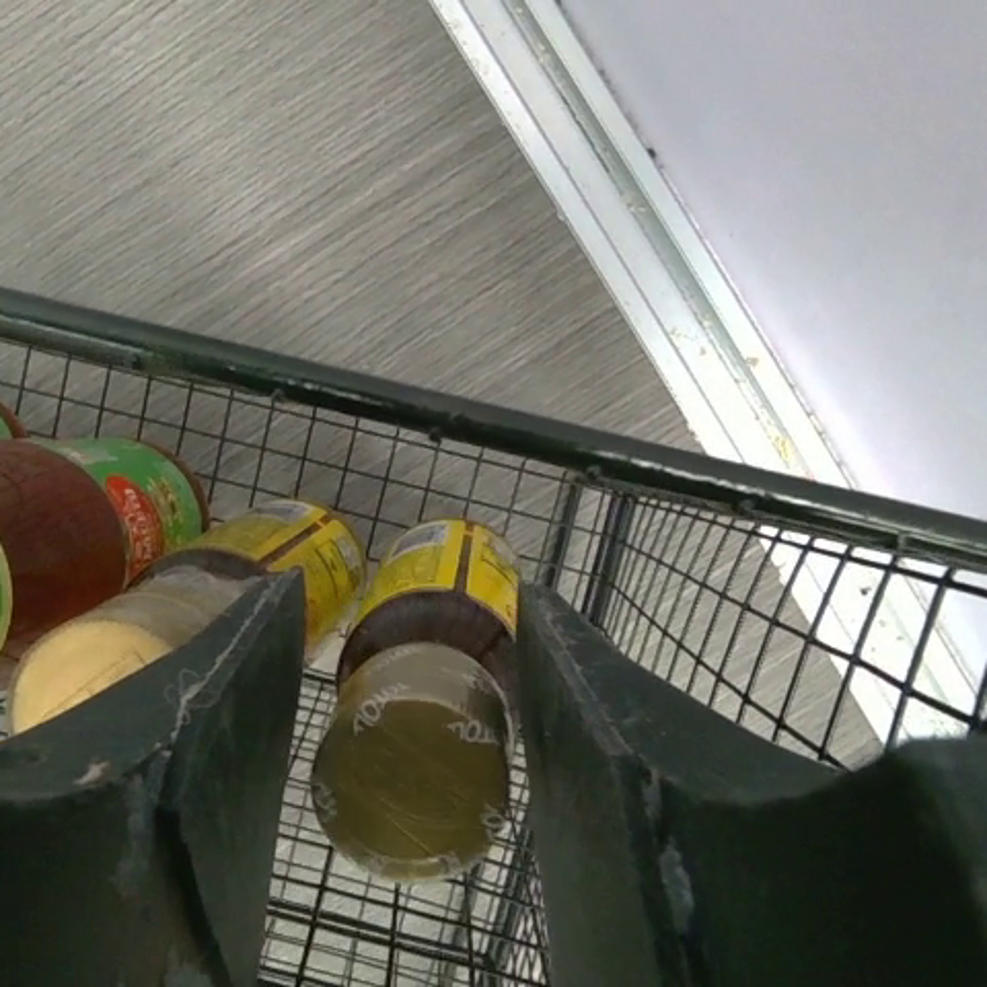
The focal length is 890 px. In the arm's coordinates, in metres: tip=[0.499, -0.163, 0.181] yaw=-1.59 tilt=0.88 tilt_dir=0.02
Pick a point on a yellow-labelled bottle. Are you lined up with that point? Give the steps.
Yellow-labelled bottle: pixel (422, 720)
Going straight down, the gripper lands at: (406, 596)
Offset right in the picture ≈ 0.004 m
Offset up in the picture ≈ -0.013 m
Picture right, in the arm's axes = (cos(yaw), sin(yaw)) = (cos(-1.59), sin(-1.59)) = (-0.019, -1.000)
Picture up, in the arm's axes = (-sin(yaw), cos(yaw)) = (1.000, -0.019)
Move = offset right * picture right + offset up * picture up = 0.004 * (-0.019, -1.000) + (-0.013) * (1.000, -0.019) = (-0.013, -0.004) m
Target = tip + move = (0.499, -0.163) + (-0.013, -0.004) = (0.486, -0.167) m
Length of the move = sqrt((-0.013)^2 + (-0.004)^2) = 0.014 m
Lined up (within 0.02 m)? 0.014 < 0.02, so yes
